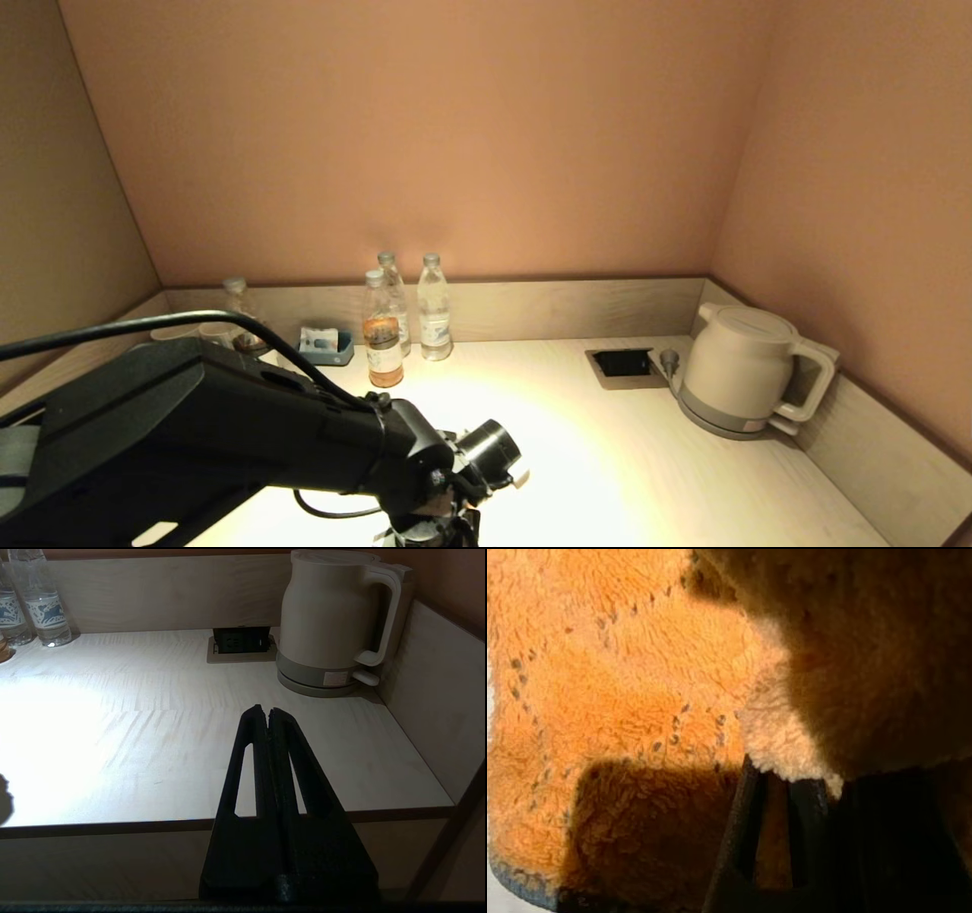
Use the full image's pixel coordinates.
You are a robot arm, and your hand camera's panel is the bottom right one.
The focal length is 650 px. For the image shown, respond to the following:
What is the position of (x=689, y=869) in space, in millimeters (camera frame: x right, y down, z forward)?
(-7, 27, 125)

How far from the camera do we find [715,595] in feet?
0.386

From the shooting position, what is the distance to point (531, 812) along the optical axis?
0.130 metres

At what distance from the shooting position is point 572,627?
122 millimetres

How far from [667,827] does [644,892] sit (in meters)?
0.014

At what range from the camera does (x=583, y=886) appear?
127mm

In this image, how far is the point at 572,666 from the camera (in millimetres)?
125

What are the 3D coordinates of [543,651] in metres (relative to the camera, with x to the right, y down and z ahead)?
(-0.036, -0.015, 0.126)

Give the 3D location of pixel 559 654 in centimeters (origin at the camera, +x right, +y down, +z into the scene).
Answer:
(-3.2, -1.5, 12.5)

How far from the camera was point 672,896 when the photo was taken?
0.125 metres

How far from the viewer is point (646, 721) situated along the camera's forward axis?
124mm

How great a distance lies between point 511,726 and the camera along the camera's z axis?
132mm

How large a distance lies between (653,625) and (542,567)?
0.023 metres

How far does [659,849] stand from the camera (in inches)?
4.90
